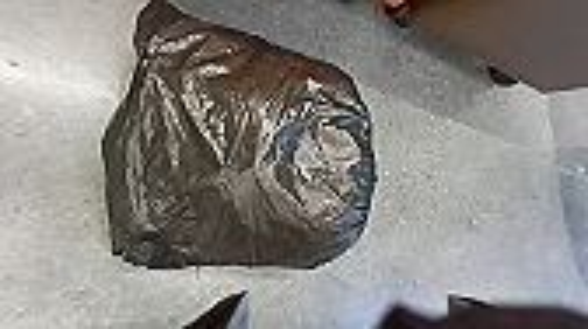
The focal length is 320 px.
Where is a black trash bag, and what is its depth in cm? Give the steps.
Pixel: (236, 152)
Edges: (112, 122), (368, 195)
Size in the image = sqrt((368 - 112)**2 + (195 - 122)**2) = 266 px
Actual size ~ 28.3 cm
Distance = focal length * actual size / size in the image = 320 * 28.3 / 266 = 34.0 cm
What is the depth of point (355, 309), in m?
0.629
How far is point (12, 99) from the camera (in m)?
0.374
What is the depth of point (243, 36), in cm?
35.7
